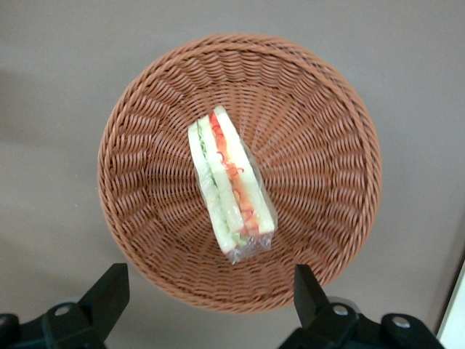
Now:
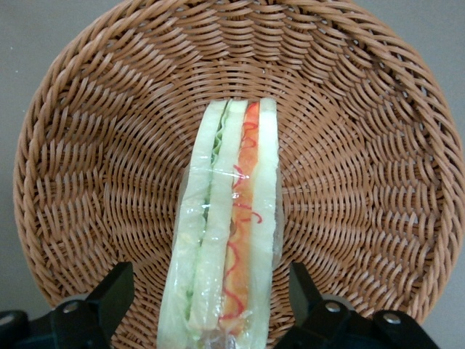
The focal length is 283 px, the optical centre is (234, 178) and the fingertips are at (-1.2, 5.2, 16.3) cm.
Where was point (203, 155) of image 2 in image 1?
[198, 156]
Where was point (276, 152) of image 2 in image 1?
[236, 133]
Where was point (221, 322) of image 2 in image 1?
[245, 223]
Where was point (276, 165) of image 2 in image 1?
[240, 140]
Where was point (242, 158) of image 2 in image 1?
[218, 145]
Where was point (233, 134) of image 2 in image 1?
[209, 137]
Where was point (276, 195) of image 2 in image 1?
[246, 154]
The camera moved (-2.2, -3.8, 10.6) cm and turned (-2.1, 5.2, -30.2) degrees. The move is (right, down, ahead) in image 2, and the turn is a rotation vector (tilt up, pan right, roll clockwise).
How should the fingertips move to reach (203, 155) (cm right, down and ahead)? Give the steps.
Match in image 1: (198, 156)
Lens distortion: small
Without the rotation = (198, 156) rotated by (2.1, -5.2, 30.2) degrees = (192, 124)
Parallax in y = 124 − 155 = -31 px
Pixels from centre = 124 − 178 = -54 px
Depth = (focal length × move down − pixels from centre × move ahead) / parallax = (283 × (-3.8) − (-54) × 10.6) / (-31) = (-1075.4 − (-572.4)) / (-31) = -503 / (-31) = 16.2 cm
Right of the camera = (x − centre x) × depth / focal length = (203 − 234) × 16.2 / 283 = -1.8 cm
Down from the camera = (y − centre y) × depth / focal length = (155 − 178) × 16.2 / 283 = -1.3 cm
Offset = (right, down, depth) − fingertips = (-1.8, -1.3, 16.2) − (-1.2, 5.2, 16.3) = (-0.6, -6.5, -0.1) cm
Between the fingers? no
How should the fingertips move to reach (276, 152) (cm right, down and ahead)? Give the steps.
Match in image 1: (236, 133)
Lens distortion: small
Without the rotation = (236, 133) rotated by (2.1, -5.2, 30.2) degrees = (237, 123)
Parallax in x = 237 − 276 = -39 px
Pixels from centre = 237 − 234 = 3 px
Depth = (focal length × move right − pixels from centre × move ahead) / parallax = (283 × (-2.2) − 3 × 10.6) / (-39) = (-622.6 − 31.8) / (-39) = -654.4 / (-39) = 16.8 cm
Right of the camera = (x − centre x) × depth / focal length = (276 − 234) × 16.8 / 283 = 2.5 cm
Down from the camera = (y − centre y) × depth / focal length = (152 − 178) × 16.8 / 283 = -1.5 cm
Offset = (right, down, depth) − fingertips = (2.5, -1.5, 16.8) − (-1.2, 5.2, 16.3) = (3.7, -6.7, 0.5) cm
Between the fingers? no
